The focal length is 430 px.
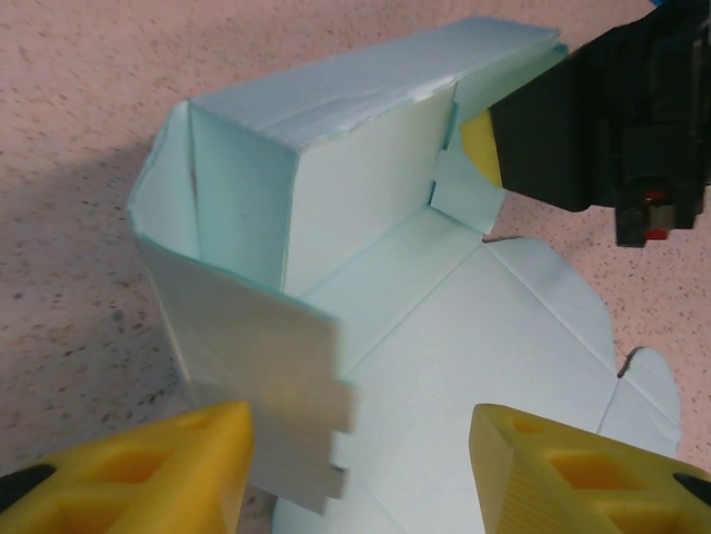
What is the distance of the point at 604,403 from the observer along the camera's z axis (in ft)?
0.723

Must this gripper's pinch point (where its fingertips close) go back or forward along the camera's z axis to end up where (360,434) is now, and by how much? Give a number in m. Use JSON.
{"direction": "forward", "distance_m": 0.088}

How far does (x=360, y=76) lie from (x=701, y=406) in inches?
10.08

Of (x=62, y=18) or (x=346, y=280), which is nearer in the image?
(x=346, y=280)

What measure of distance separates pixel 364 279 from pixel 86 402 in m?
0.128

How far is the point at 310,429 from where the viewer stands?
0.096 metres

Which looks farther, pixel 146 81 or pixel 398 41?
pixel 146 81

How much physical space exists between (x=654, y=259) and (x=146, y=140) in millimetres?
321

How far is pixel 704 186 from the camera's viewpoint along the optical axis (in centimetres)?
13.7

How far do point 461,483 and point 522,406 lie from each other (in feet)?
0.165

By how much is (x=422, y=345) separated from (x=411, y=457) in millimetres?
52

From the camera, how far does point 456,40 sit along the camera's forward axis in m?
0.152

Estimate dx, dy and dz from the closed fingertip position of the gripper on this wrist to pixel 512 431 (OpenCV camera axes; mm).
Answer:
(27, -5, -17)

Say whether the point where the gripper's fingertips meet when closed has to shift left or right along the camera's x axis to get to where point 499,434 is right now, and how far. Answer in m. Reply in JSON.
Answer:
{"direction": "right", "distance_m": 0.024}

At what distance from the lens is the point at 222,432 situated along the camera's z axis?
77 millimetres

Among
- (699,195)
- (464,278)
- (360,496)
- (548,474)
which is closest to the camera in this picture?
(548,474)

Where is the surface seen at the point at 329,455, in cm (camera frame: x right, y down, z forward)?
(-0.6, 4.3, 9.8)

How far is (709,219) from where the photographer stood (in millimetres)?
321

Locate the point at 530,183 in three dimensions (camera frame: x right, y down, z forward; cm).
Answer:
(7.4, -3.5, 18.2)

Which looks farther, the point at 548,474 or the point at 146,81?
the point at 146,81

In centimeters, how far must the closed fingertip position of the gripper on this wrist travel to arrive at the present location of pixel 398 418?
10.3

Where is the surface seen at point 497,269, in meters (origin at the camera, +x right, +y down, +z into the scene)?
(0.081, 0.002, 0.246)

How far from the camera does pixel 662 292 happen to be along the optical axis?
10.67 inches

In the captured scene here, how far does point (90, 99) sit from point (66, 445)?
0.178 metres

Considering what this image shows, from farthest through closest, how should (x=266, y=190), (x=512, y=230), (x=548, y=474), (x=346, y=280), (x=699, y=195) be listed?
(x=512, y=230), (x=346, y=280), (x=699, y=195), (x=266, y=190), (x=548, y=474)

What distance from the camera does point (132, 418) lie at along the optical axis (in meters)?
0.164

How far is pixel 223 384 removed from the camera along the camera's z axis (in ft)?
0.335
